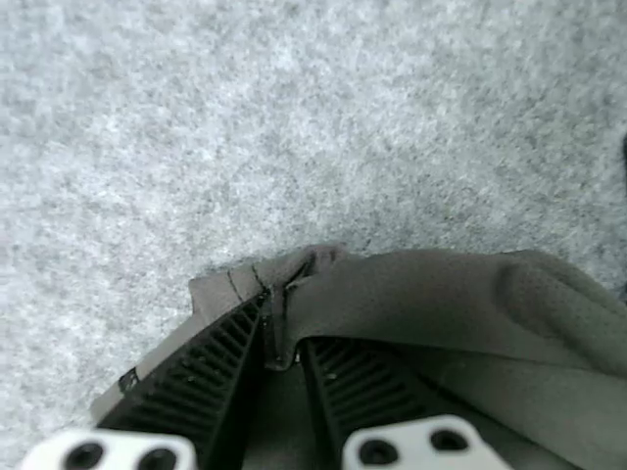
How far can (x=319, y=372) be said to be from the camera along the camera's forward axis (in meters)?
0.097

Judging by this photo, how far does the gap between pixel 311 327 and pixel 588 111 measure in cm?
8.9

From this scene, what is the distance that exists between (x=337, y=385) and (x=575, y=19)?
0.102 metres

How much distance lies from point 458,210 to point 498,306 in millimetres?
27

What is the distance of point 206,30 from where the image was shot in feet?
0.359

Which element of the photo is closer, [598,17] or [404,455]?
[404,455]

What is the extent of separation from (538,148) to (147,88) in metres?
0.101

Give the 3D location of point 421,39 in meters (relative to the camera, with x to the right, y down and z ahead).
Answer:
(0.029, -0.046, 0.108)

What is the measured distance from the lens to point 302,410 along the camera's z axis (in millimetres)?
122

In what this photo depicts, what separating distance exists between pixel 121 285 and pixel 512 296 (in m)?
0.107

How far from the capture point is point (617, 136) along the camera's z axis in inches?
4.45

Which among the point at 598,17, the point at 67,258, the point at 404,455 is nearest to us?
the point at 404,455

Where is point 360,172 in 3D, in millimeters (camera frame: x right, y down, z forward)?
(15, -15, 117)

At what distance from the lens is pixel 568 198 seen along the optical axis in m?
0.118

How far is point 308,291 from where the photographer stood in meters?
0.121

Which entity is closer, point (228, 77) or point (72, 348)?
point (228, 77)

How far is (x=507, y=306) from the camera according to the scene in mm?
115

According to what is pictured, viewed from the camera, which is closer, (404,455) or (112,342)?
(404,455)

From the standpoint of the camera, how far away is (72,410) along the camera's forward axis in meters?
0.142

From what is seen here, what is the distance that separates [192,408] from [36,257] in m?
0.075

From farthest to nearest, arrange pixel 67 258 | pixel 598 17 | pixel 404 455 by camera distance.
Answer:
1. pixel 67 258
2. pixel 598 17
3. pixel 404 455

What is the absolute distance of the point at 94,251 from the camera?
127 millimetres

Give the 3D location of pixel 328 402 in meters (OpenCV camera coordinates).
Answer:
(0.005, 0.034, 0.087)
